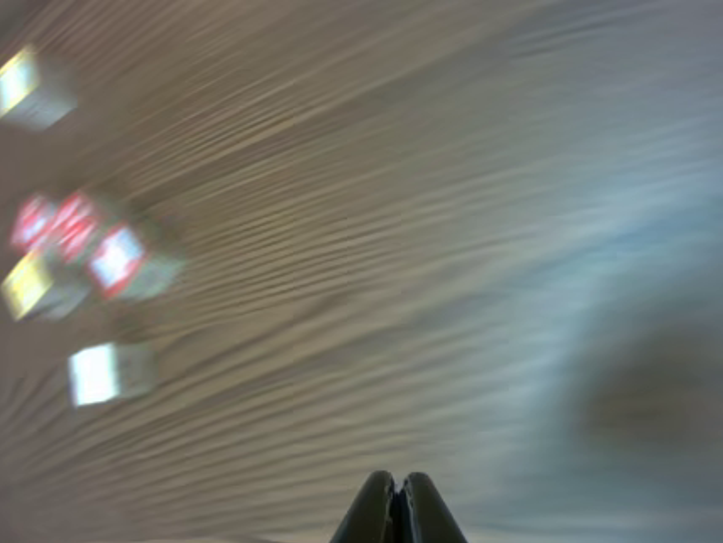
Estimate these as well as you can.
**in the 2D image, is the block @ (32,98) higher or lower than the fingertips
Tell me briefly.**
The block @ (32,98) is higher in the 2D image.

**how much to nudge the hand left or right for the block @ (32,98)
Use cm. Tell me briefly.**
25.0 cm to the left, approximately.

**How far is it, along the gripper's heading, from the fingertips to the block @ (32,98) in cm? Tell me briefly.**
About 32.0 cm along the axis.

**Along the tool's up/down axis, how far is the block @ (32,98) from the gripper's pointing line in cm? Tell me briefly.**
Roughly 4.4 cm up.

